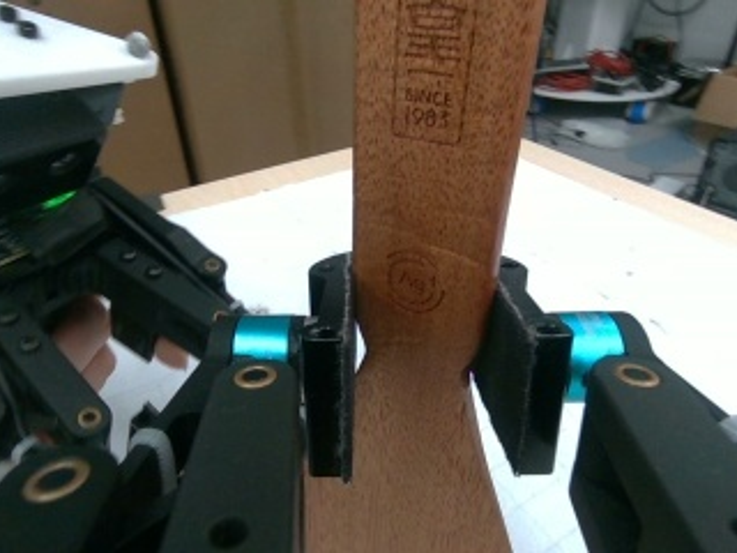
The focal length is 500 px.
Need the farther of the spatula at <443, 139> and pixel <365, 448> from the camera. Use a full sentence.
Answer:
Of the spatula at <443, 139> and pixel <365, 448>, the camera is farther from pixel <365, 448>.
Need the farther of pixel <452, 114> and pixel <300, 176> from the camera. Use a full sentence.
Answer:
Of pixel <452, 114> and pixel <300, 176>, the camera is farther from pixel <300, 176>.
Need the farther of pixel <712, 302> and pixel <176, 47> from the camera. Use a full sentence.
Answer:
Of pixel <712, 302> and pixel <176, 47>, the camera is farther from pixel <176, 47>.
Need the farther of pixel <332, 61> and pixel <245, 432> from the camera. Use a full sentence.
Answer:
Of pixel <332, 61> and pixel <245, 432>, the camera is farther from pixel <332, 61>.
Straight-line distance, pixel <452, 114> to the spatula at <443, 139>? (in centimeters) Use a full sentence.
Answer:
Pixel <452, 114> and the spatula at <443, 139> sit about 0.4 centimeters from each other.
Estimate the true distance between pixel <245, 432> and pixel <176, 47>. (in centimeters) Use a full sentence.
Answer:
The distance separating pixel <245, 432> and pixel <176, 47> is roughly 178.9 centimeters.
